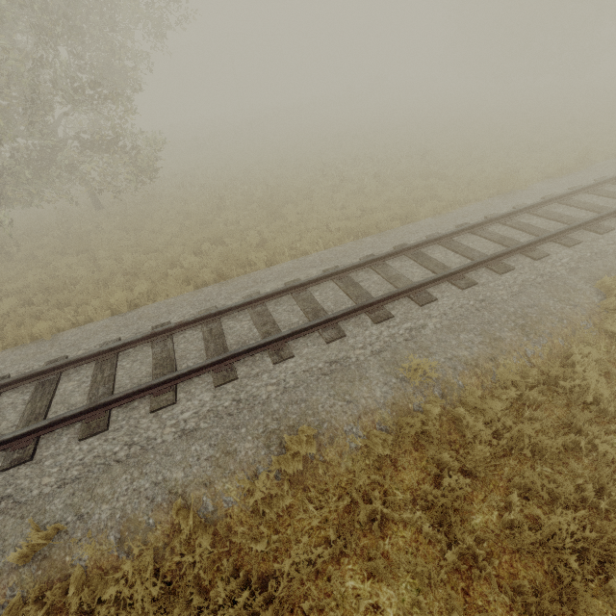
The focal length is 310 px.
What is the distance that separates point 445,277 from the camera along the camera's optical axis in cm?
691

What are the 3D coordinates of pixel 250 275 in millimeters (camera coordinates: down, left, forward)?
(-914, 1624, 8734)

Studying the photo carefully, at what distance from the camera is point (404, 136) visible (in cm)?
2214

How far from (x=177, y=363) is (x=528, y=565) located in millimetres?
5827

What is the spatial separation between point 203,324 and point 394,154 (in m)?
15.6

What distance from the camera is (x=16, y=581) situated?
370cm

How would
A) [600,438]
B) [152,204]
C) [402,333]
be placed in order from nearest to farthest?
[600,438], [402,333], [152,204]

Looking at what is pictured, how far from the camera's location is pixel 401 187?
13.4 meters

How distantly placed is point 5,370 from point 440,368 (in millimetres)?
8855

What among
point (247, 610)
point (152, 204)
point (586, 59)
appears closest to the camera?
point (247, 610)

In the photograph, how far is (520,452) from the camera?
4.51 meters

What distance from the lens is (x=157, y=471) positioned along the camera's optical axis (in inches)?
176

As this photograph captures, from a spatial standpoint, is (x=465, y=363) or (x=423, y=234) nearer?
(x=465, y=363)

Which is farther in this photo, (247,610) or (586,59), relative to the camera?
(586,59)

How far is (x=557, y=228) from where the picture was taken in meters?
8.23

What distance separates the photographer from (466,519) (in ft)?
13.0

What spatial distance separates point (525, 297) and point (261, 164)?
1945 centimetres

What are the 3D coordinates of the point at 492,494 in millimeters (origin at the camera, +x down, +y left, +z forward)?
(2433, -2408, 4023)

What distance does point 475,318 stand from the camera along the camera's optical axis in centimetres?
612

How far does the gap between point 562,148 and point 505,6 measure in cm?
2641

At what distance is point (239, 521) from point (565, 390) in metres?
5.49

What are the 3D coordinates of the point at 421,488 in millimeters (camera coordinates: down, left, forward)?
(2538, -1591, 4332)

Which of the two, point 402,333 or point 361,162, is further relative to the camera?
point 361,162
